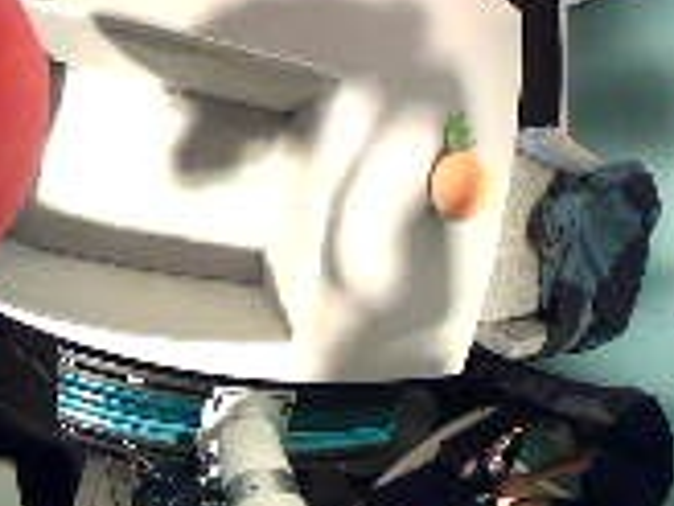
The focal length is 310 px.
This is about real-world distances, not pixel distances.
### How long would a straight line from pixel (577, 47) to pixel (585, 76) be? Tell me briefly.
About 28.6 cm.

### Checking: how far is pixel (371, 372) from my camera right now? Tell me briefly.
49.9 cm from the camera.

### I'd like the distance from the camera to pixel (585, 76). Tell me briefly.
Estimated at 165.0 cm.

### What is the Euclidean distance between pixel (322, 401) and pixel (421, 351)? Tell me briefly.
Looks like 18.6 cm.

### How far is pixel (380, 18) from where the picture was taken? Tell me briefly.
About 37.3 cm from the camera.

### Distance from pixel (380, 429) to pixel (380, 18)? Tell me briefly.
It comes to 74.1 cm.

